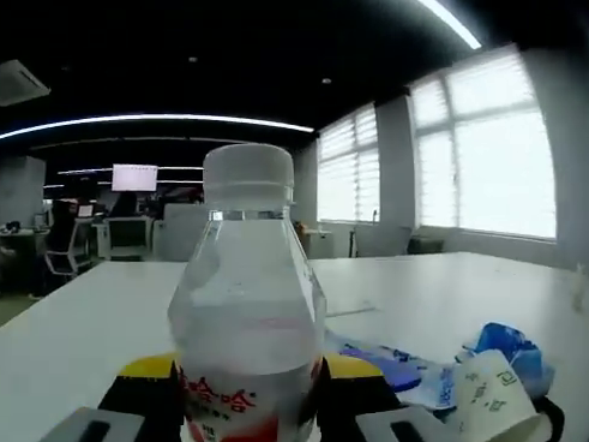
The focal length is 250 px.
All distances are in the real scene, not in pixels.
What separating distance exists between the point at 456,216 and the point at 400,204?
891 millimetres

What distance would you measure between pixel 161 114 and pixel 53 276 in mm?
3105

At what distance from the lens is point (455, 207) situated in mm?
2323

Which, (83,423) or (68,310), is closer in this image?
(83,423)

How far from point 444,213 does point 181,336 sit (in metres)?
2.946

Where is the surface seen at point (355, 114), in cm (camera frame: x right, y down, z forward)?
(109.8, -182.1, 404.2)

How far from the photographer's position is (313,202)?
17.291ft

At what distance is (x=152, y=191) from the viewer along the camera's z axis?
327.3 centimetres

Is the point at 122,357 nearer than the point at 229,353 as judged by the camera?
No

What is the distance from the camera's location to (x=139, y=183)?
3.137 metres

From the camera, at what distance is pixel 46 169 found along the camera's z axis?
3.322 m

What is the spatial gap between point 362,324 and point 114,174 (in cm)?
371.5

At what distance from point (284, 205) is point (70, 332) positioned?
0.402m

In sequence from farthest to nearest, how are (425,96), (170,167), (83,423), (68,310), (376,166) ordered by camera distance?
(170,167) → (376,166) → (425,96) → (68,310) → (83,423)

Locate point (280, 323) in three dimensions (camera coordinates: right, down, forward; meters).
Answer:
(-0.004, 0.032, 0.074)

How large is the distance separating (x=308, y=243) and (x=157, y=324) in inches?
127.71

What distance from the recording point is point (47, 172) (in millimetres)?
3339

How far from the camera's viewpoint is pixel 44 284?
1.625 meters

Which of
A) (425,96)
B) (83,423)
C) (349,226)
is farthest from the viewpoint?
(349,226)

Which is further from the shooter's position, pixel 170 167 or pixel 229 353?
pixel 170 167

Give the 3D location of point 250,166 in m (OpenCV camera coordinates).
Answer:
(-0.015, -0.019, 0.084)

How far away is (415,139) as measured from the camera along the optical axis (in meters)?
2.824

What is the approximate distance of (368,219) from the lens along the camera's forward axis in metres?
3.786
